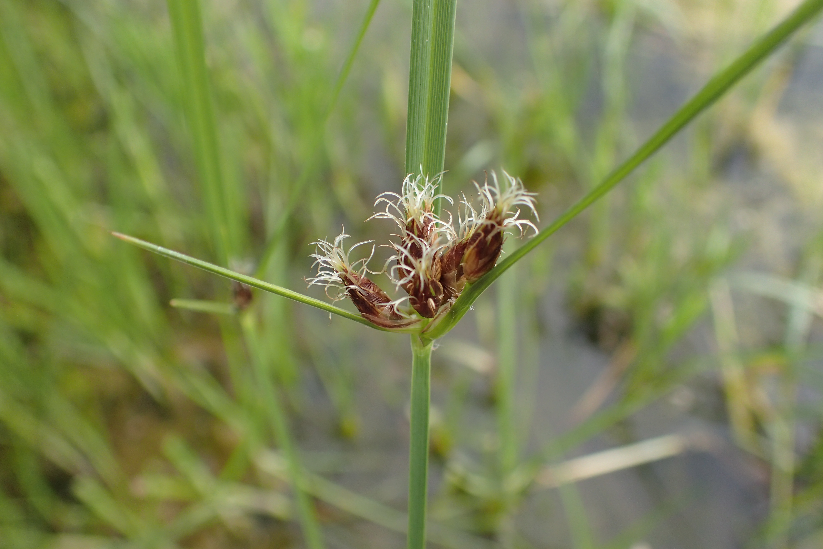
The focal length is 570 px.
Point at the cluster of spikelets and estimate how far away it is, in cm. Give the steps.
Pixel: (425, 249)
Edge pixels: (332, 297), (534, 195)
Size in pixels = √((534 − 332)² + (297 − 195)²) = 226 px
Real size ≈ 2.7 cm
Depth = focal length × real size / size in pixels = 570 × 2.7 / 226 = 6.8 cm
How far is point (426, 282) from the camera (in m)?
0.065
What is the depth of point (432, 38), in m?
0.066
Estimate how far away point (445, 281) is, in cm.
6.7
